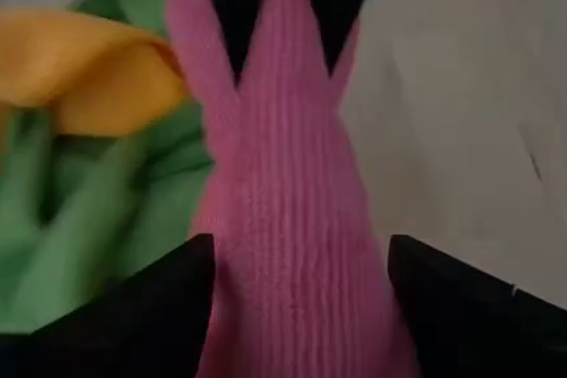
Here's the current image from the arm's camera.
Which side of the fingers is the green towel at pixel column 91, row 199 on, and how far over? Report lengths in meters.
left: 0.081 meters
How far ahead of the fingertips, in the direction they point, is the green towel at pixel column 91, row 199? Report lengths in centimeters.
about 5.9 centimeters
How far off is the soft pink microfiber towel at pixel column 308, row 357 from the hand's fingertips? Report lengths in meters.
about 0.030 meters
